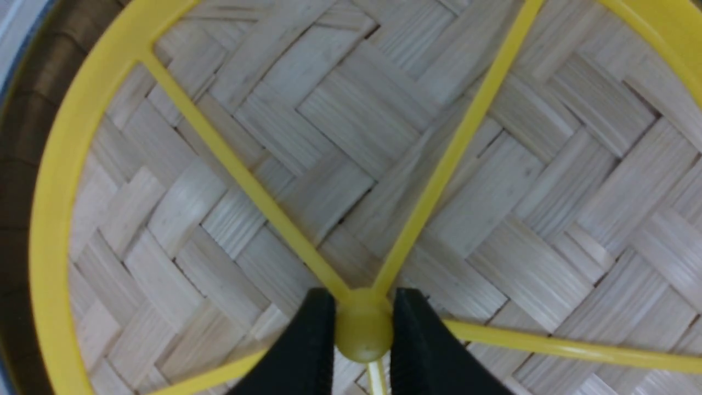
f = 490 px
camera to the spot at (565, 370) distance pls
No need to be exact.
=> 12 centimetres
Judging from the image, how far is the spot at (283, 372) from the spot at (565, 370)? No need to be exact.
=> 8 centimetres
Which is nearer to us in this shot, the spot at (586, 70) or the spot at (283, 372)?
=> The spot at (283, 372)
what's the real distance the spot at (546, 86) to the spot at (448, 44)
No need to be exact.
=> 3 centimetres
